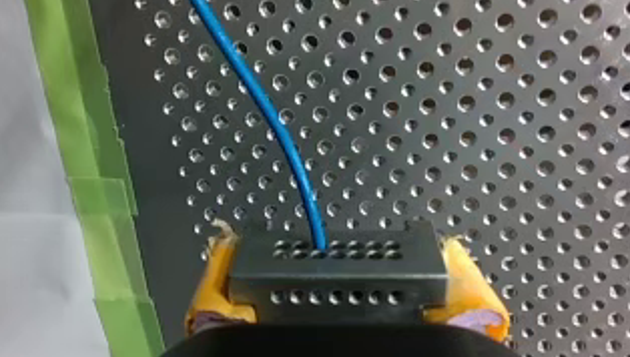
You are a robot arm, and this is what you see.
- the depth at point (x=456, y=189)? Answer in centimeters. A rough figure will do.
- 35 centimeters
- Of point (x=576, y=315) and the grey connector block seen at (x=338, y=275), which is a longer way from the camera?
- point (x=576, y=315)
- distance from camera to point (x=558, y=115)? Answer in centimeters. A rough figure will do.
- 31 centimeters
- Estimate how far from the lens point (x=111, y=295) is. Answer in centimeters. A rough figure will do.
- 43 centimeters
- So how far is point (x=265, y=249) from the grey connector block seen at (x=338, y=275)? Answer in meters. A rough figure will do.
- 0.02 meters
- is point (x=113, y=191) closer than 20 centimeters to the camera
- nope
